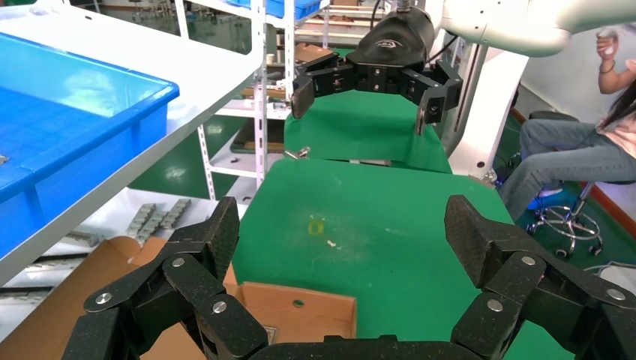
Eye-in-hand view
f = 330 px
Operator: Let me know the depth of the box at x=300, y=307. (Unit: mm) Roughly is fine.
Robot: ~507mm
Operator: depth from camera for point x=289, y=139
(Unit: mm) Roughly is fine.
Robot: ~1412mm
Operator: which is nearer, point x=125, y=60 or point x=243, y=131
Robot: point x=125, y=60
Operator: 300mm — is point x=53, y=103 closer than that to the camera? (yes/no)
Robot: no
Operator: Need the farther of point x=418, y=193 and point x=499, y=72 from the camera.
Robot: point x=499, y=72
